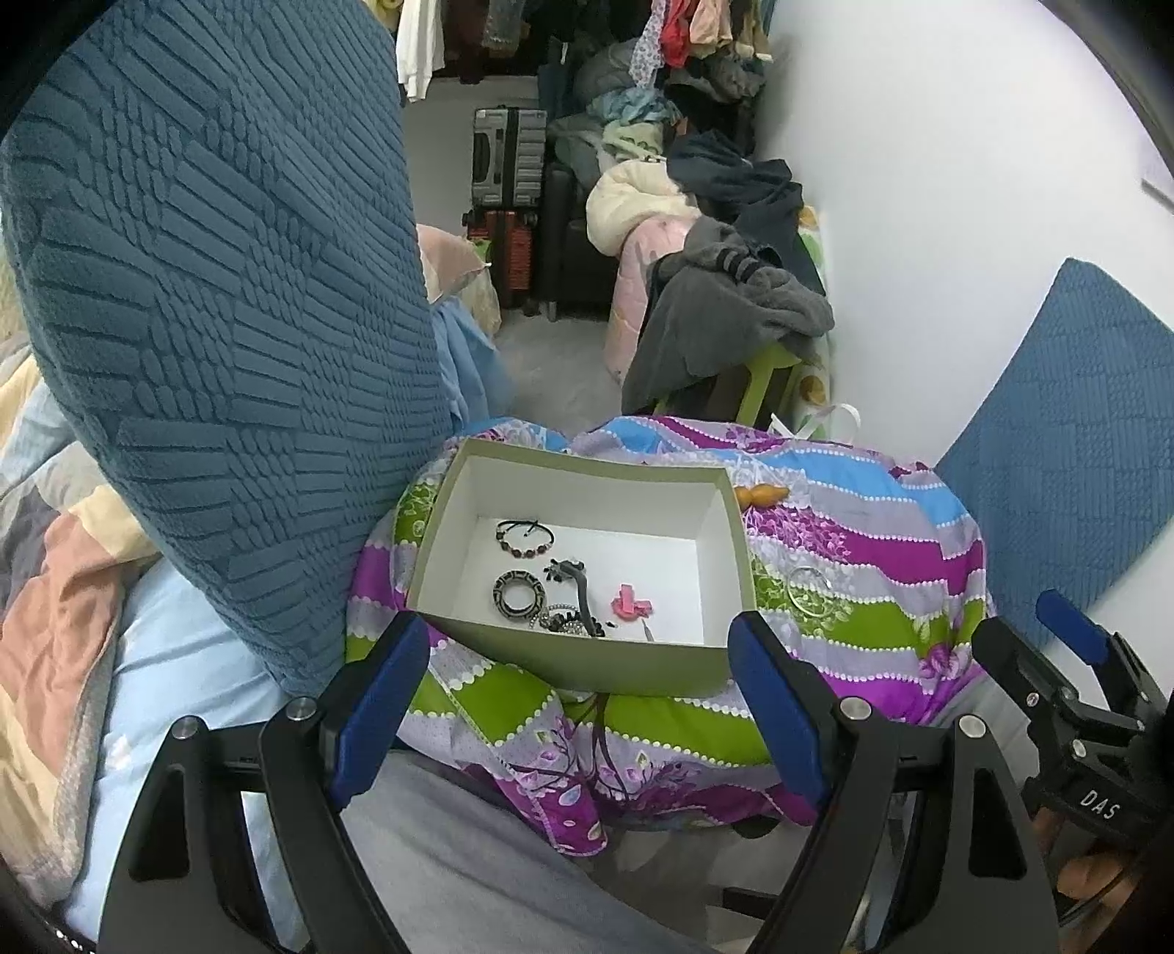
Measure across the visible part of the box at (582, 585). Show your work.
Actual size ≈ 19.7 cm
Edge pixels: (570, 688), (597, 460)
Apparent size = √((597 - 570)² + (688 - 460)²) = 230 px
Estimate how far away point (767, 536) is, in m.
0.484
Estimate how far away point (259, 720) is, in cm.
19.5
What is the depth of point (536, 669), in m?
0.319
